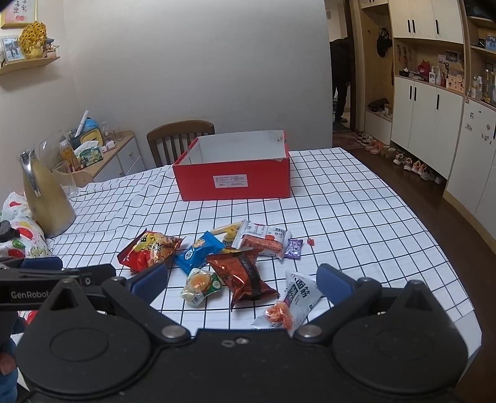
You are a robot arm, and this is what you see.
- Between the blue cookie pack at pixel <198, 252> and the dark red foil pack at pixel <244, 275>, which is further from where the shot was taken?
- The blue cookie pack
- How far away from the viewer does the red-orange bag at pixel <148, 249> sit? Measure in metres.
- 0.402 metres
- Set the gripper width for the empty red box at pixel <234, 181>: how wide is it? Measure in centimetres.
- 27.8 centimetres
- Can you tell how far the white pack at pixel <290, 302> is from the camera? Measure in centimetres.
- 28.7 centimetres
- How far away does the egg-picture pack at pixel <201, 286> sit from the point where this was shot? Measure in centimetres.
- 34.2 centimetres
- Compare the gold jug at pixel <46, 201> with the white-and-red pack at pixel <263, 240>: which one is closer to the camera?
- The white-and-red pack
